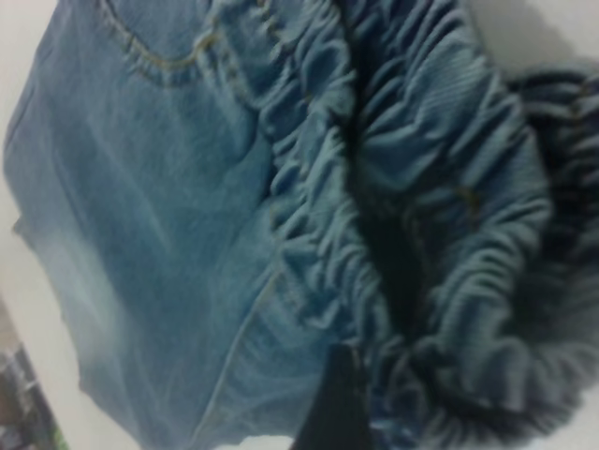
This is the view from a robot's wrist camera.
The distance from the camera to the spot at pixel column 481, row 102 is 122 millimetres.
The estimated depth of the spot at pixel column 227, row 189 from the camera is 208 millimetres.
Depth-wise, of the waistband at pixel column 440, row 216 and the spot at pixel column 290, row 194, the nearer is the waistband at pixel column 440, row 216.
